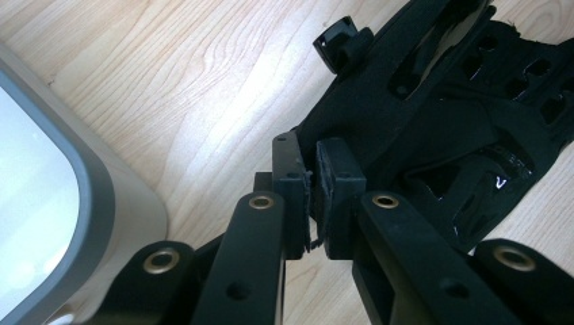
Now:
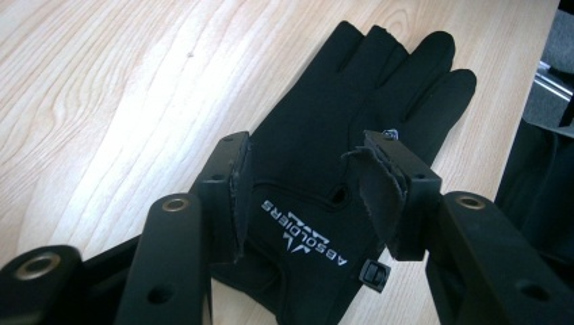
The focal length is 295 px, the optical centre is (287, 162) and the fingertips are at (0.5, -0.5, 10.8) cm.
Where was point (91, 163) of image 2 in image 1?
[228, 107]
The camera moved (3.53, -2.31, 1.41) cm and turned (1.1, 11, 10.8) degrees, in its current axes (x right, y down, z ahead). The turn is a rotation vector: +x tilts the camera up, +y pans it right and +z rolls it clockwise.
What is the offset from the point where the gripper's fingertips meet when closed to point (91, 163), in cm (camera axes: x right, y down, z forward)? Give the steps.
In image 1: (228, 107)
Lens distortion: small
Corrected for the turn = (228, 107) rotated by (-1.1, -11, -10.8) degrees = (157, 128)
Shift in x = 157 - 91 = 66 px
Pixels from centre = 157 - 287 = -130 px
Depth = (focal length · move right - pixels from centre · move ahead) / shift = (295 · 3.53 - (-130) · 1.41) / 66 = (1041.35 - (-183.3)) / 66 = 1224.65 / 66 = 18.6 cm
Right of the camera = (x - centre x) · depth / focal length = (91 - 287) · 18.6 / 295 = -12.4 cm
Down from the camera = (y - centre y) · depth / focal length = (163 - 162) · 18.6 / 295 = 0.1 cm
Offset = (right, down, depth) - fingertips = (-12.4, 0.1, 18.6) - (0.5, -0.5, 10.8) = (-12.9, 0.6, 7.8) cm
Between the fingers? no
